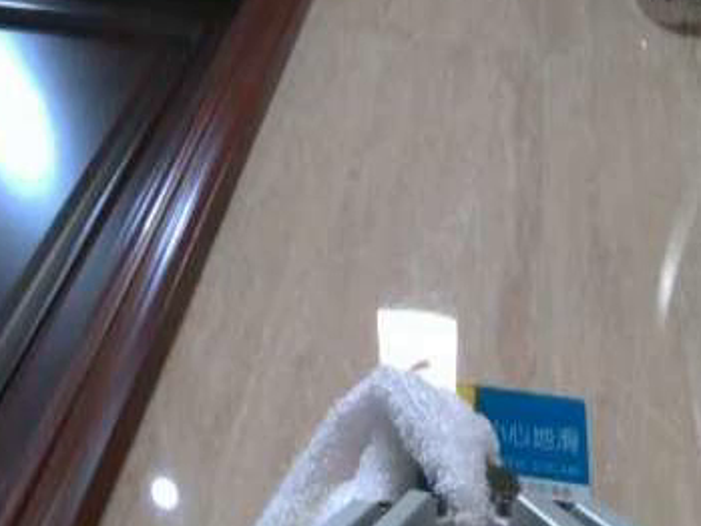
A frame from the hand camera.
<question>Give me the range from the camera to the towel near (364, 448). Give it in centimeters. Roughly is fine. Leave out the unit.</question>
<answer>22</answer>
<question>How far is the surface at (392, 462) from where the picture was taken? Give it in centimeters. Roughly is fine. Leave out the unit.</question>
<answer>21</answer>
<question>Is the surface at (432, 462) nearer than 8cm to the camera or not? Write 1 for yes and 0 for no.</question>
<answer>0</answer>
<question>At what distance from the camera does the surface at (213, 227) appear? Give it in centimeters. Roughly is fine. Leave out the unit.</question>
<answer>53</answer>
<question>how far behind the surface at (211, 390), depth-wise, is the surface at (109, 25)? Give it in centimeters. Roughly is fine. Leave out the unit.</question>
<answer>51</answer>
